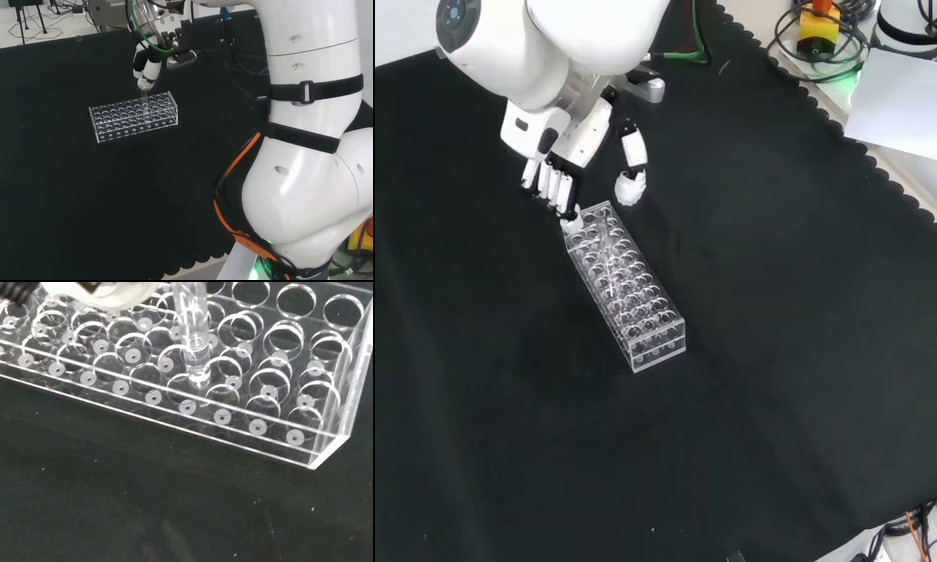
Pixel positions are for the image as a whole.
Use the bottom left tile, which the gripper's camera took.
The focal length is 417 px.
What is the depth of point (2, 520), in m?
0.268
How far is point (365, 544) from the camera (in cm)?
24.7
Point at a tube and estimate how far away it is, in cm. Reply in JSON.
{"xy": [192, 330], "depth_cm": 21.9}
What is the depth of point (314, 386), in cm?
27.1
